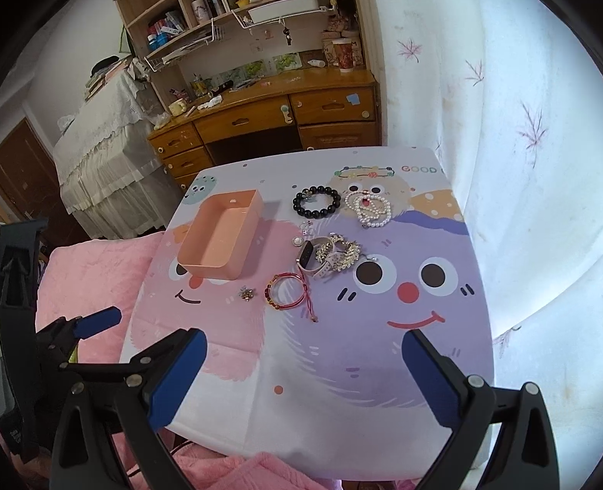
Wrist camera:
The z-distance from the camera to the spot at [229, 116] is 0.932 m.
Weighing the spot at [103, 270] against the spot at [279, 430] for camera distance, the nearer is the spot at [279, 430].
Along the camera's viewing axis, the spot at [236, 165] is 0.631 m out.
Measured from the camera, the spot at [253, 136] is 1.116 m away.
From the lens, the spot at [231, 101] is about 0.891 m away.
